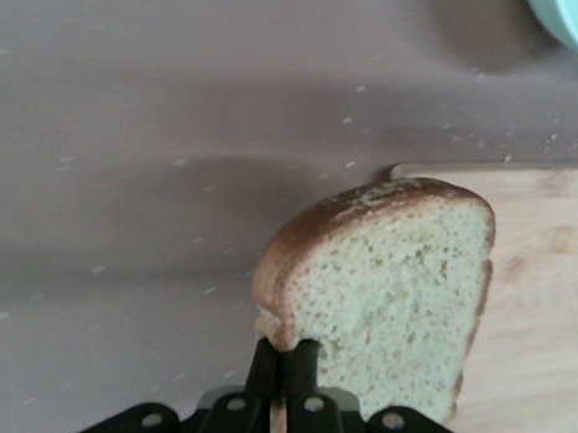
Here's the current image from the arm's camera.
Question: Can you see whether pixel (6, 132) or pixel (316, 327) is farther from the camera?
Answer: Looks like pixel (6, 132).

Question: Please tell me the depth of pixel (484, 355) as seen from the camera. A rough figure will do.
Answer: Its depth is about 12 inches.

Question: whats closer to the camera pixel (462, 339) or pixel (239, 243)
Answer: Pixel (462, 339) sits closer.

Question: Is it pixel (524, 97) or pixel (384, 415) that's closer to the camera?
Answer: Pixel (384, 415) is nearer.

